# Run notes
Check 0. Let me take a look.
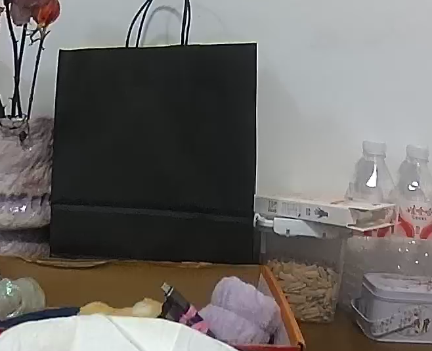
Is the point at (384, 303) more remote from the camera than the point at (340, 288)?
no
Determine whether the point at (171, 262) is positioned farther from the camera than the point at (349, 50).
no
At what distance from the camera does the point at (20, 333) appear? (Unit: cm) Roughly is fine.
15 cm
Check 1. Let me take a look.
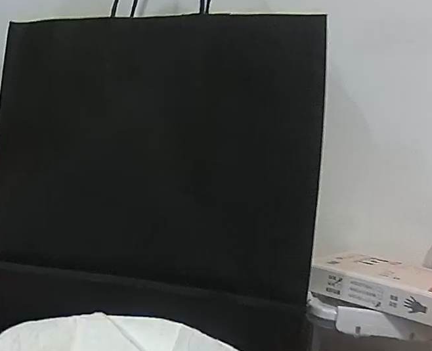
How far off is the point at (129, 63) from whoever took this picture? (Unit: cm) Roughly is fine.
35 cm
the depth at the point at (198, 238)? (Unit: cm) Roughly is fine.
34 cm
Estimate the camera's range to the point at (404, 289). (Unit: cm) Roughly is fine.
31 cm
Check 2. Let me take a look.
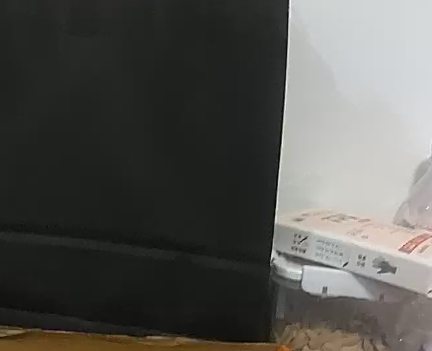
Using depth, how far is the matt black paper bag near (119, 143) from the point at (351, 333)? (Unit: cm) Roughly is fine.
22 cm
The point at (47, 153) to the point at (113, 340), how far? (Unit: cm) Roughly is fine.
14 cm
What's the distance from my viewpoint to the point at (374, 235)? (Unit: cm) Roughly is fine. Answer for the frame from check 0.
60 cm
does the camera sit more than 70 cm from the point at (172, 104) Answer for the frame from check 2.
no
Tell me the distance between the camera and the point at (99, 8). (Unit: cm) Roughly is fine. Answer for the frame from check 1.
46 cm
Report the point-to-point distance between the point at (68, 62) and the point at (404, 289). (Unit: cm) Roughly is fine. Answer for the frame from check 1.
29 cm
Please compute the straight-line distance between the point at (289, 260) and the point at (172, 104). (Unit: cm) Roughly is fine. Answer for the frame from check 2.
13 cm
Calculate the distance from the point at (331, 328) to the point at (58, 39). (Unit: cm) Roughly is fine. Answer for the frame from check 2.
29 cm
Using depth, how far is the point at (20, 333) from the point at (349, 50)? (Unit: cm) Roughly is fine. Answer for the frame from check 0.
60 cm
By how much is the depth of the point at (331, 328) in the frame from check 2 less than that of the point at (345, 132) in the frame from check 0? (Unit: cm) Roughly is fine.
31 cm
